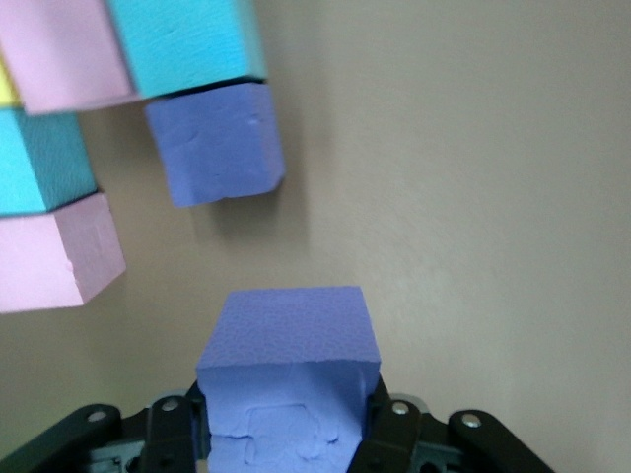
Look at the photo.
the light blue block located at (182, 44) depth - 7 inches
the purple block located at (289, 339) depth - 5 inches
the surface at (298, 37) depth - 9 inches
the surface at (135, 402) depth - 13 inches
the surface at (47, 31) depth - 7 inches
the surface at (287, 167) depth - 11 inches
